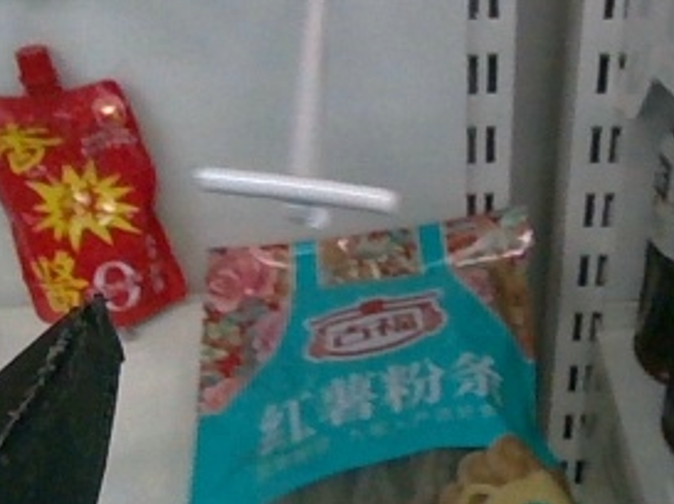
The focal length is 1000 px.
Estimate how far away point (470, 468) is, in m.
0.442
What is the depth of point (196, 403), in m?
0.545
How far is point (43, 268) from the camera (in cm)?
57.9
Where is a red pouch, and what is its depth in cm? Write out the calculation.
Position in the image: (65, 154)
Endpoints: (23, 48), (127, 325)
Size in pixels = sqrt((127 - 23)^2 + (325 - 48)^2) = 296 px
Actual size ≈ 17.4 cm
Depth = focal length * actual size / size in pixels = 1000 * 17.4 / 296 = 58.8 cm
